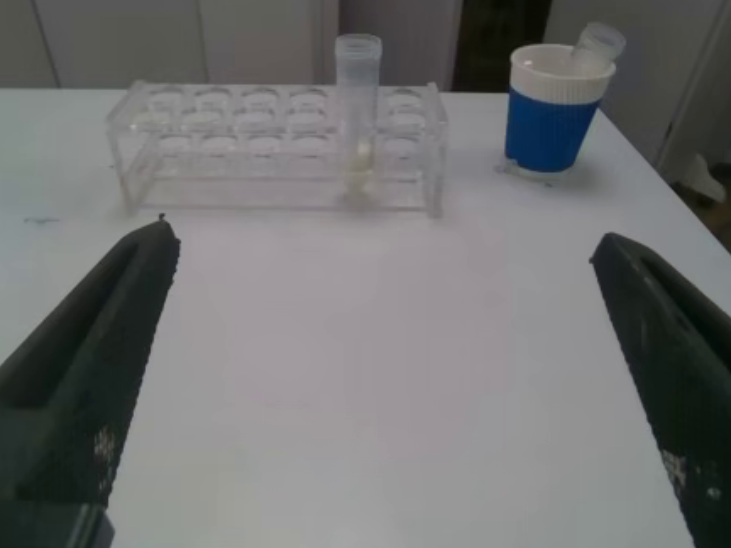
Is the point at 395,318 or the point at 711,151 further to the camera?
the point at 711,151

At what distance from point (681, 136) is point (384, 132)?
1.495 metres

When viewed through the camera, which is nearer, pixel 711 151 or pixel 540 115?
pixel 540 115

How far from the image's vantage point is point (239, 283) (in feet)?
1.145

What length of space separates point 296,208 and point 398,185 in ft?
0.275

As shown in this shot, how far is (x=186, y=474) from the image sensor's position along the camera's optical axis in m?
0.248

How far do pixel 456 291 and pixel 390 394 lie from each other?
3.68 inches

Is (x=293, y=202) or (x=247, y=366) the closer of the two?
(x=247, y=366)

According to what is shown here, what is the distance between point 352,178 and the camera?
0.405 metres

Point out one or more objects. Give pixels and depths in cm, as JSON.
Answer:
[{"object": "empty-looking tube", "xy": [596, 39], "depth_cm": 41.2}]

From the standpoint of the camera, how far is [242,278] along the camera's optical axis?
1.160 feet

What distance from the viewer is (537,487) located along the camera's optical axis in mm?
251

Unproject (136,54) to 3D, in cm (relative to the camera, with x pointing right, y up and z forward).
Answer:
(-56.6, 54.0, 132.0)

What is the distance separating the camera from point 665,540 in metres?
0.236

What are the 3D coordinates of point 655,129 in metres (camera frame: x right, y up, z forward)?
(0.809, 0.404, 1.561)

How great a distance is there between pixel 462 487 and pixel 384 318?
11.1cm

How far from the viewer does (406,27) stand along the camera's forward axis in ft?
3.911

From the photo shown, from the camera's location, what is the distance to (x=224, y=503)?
9.41 inches
